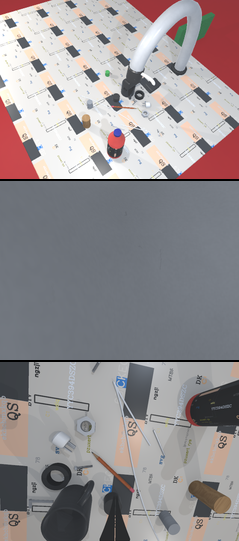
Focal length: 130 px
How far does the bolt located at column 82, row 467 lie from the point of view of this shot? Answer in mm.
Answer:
~257 millimetres
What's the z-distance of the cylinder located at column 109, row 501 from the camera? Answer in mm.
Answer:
~255 millimetres
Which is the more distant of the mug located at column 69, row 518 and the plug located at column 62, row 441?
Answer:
The mug
